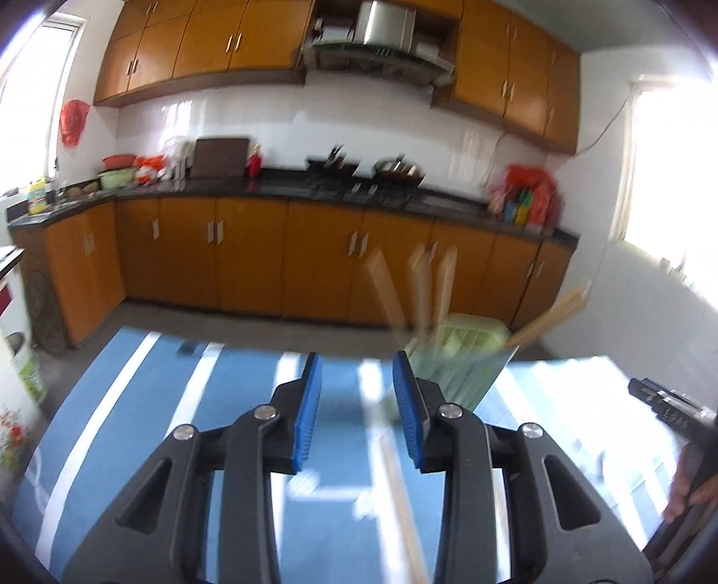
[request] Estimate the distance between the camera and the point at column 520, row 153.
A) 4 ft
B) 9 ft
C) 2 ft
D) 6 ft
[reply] D) 6 ft
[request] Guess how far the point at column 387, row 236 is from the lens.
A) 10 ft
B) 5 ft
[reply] B) 5 ft
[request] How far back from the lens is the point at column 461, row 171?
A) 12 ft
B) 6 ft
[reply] B) 6 ft
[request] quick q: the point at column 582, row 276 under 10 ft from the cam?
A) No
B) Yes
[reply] B) Yes
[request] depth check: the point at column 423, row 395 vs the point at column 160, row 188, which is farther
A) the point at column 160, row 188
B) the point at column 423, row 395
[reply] A) the point at column 160, row 188
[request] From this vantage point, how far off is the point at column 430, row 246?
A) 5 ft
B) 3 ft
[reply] A) 5 ft
